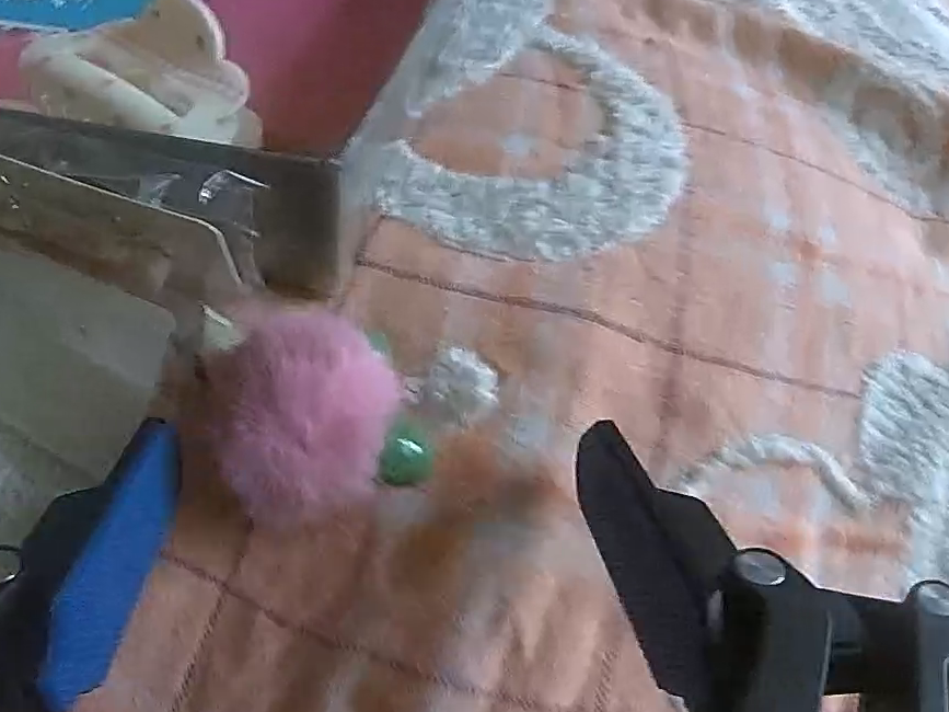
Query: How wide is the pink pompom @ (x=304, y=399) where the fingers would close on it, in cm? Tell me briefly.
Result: In reality, the pink pompom @ (x=304, y=399) is 3.1 cm wide.
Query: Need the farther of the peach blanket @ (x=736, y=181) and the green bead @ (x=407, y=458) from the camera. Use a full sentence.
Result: Of the peach blanket @ (x=736, y=181) and the green bead @ (x=407, y=458), the camera is farther from the peach blanket.
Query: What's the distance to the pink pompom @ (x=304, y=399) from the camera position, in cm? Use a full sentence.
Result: The distance between the lens and the pink pompom @ (x=304, y=399) is 10.9 cm.
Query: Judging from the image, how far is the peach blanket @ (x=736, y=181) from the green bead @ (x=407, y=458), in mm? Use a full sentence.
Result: The estimated distance from the green bead @ (x=407, y=458) to the peach blanket @ (x=736, y=181) is 126 mm.
